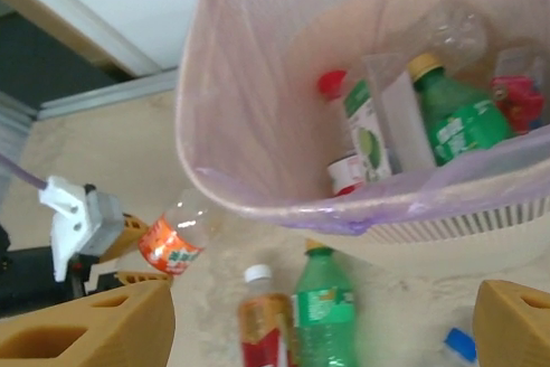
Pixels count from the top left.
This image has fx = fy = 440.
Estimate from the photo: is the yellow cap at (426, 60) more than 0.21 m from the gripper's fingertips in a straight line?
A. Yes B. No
A
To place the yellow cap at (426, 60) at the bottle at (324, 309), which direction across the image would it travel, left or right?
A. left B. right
A
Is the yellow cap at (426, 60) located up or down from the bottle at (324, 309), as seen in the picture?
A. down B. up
B
